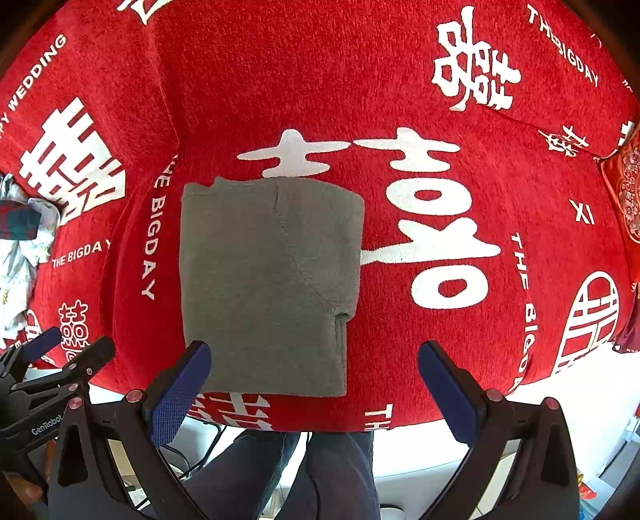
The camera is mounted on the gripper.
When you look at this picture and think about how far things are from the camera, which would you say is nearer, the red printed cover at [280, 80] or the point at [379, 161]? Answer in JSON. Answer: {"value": "red printed cover at [280, 80]"}
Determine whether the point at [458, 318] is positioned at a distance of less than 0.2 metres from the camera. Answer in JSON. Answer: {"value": false}
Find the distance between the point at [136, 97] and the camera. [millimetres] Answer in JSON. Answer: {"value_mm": 244}
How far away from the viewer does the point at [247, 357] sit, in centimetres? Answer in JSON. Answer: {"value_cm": 27.2}
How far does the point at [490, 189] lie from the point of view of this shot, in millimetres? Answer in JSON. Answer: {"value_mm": 328}
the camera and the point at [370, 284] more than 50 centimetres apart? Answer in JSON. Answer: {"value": false}
